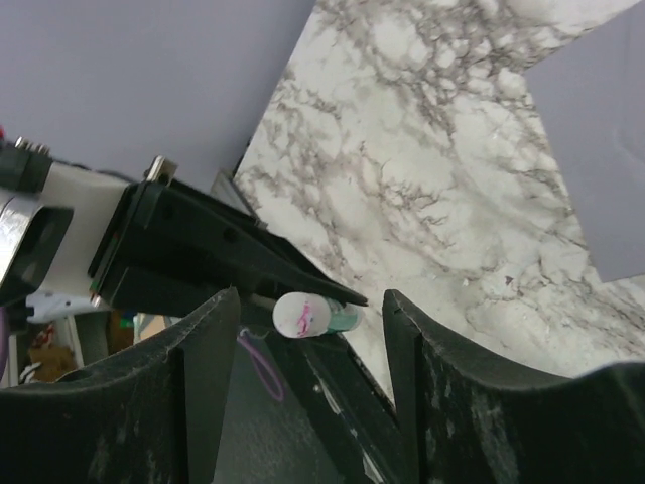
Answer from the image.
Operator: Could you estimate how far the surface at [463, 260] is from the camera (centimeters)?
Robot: Roughly 43.5 cm from the viewpoint.
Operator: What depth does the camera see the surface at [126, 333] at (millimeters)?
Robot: That's 2438 mm.
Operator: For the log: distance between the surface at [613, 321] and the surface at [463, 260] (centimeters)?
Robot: Around 14.6 cm.
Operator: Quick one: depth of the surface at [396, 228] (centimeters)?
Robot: It's 49.9 cm away.
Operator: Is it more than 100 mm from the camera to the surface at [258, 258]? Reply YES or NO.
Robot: YES
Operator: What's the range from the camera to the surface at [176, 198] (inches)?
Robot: Somewhere near 7.2 in.
